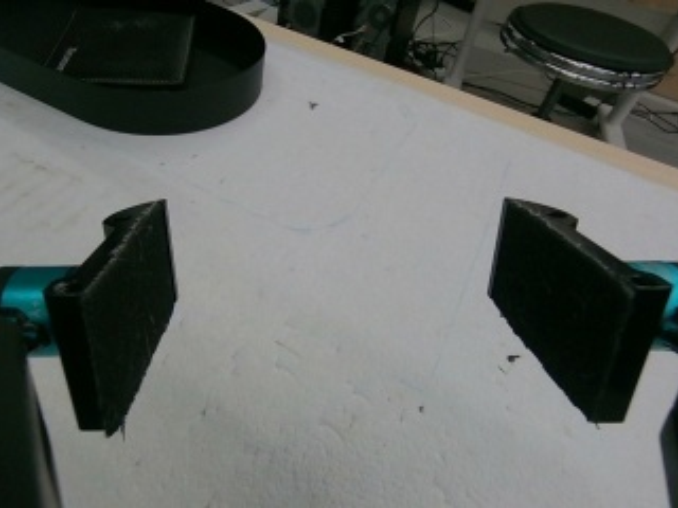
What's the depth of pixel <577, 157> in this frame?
The camera is 13.8 inches from pixel <577, 157>.

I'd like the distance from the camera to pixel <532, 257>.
I'd say 3.9 inches.

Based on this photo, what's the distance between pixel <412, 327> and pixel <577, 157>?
They're about 8.6 inches apart.

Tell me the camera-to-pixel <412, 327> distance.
8.6 inches from the camera.

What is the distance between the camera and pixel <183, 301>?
8.0 inches from the camera.

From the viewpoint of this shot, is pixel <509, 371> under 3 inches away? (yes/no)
No

